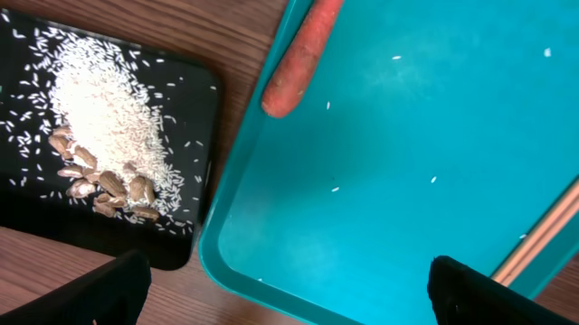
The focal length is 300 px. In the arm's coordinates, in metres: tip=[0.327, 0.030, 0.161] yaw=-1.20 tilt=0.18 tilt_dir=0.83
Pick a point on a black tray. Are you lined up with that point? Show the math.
Black tray: at (49, 218)
Where the gripper would land: (304, 146)
Error right in the picture: about -0.247 m
Error up in the picture: about -0.077 m
Picture right, in the arm's axes = (cos(yaw), sin(yaw)) = (cos(-1.20), sin(-1.20)) = (0.362, -0.932)
Picture up, in the arm's axes = (-sin(yaw), cos(yaw)) = (0.932, 0.362)
Move = error right * picture right + error up * picture up = -0.247 * (0.362, -0.932) + (-0.077) * (0.932, 0.362) = (-0.161, 0.202) m
Goal = tip + move = (0.327, 0.030) + (-0.161, 0.202) = (0.166, 0.232) m
Length of the move = sqrt((-0.161)^2 + 0.202^2) = 0.258 m
Lined up (within 0.02 m)? 0.258 >= 0.02, so no
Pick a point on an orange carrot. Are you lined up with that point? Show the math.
Orange carrot: at (288, 84)
Where the gripper would land: (304, 146)
Error right in the picture: about -0.012 m
Error up in the picture: about 0.052 m
Picture right, in the arm's axes = (cos(yaw), sin(yaw)) = (cos(-1.20), sin(-1.20)) = (0.362, -0.932)
Picture up, in the arm's axes = (-sin(yaw), cos(yaw)) = (0.932, 0.362)
Move = error right * picture right + error up * picture up = -0.012 * (0.362, -0.932) + 0.052 * (0.932, 0.362) = (0.044, 0.030) m
Goal = tip + move = (0.327, 0.030) + (0.044, 0.030) = (0.371, 0.060) m
Length of the move = sqrt(0.044^2 + 0.030^2) = 0.053 m
Lined up (within 0.02 m)? 0.053 >= 0.02, so no
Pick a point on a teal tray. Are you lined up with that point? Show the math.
Teal tray: at (457, 113)
Where the gripper would land: (304, 146)
Error right in the picture: about 0.122 m
Error up in the picture: about 0.031 m
Picture right, in the arm's axes = (cos(yaw), sin(yaw)) = (cos(-1.20), sin(-1.20)) = (0.362, -0.932)
Picture up, in the arm's axes = (-sin(yaw), cos(yaw)) = (0.932, 0.362)
Move = error right * picture right + error up * picture up = 0.122 * (0.362, -0.932) + 0.031 * (0.932, 0.362) = (0.073, -0.102) m
Goal = tip + move = (0.327, 0.030) + (0.073, -0.102) = (0.400, -0.072) m
Length of the move = sqrt(0.073^2 + (-0.102)^2) = 0.125 m
Lined up (within 0.02 m)? 0.125 >= 0.02, so no
